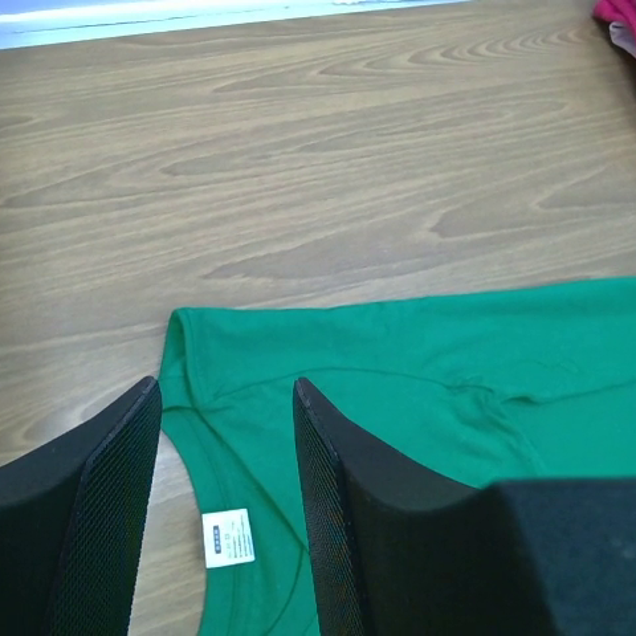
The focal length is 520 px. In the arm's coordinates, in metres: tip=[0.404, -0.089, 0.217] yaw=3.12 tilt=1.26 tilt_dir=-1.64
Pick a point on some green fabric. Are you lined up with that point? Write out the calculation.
Green fabric: at (524, 383)
Going straight down, the gripper lands at: (193, 468)
Error right in the image ≈ 0.238 m
Error up in the image ≈ 0.060 m
Image right, in the arm's axes = (cos(yaw), sin(yaw)) = (cos(3.12), sin(3.12)) = (-1.000, 0.022)
Image up, in the arm's axes = (-sin(yaw), cos(yaw)) = (-0.022, -1.000)
Move = error right × image right + error up × image up = 0.238 × (-1.000, 0.022) + 0.060 × (-0.022, -1.000) = (-0.239, -0.055) m
New position = tip + move = (0.404, -0.089) + (-0.239, -0.055) = (0.165, -0.144) m
Distance to move = √((-0.239)² + (-0.055)²) = 0.245 m
Lined up (within 0.02 m)? 0.245 ≥ 0.02, so no
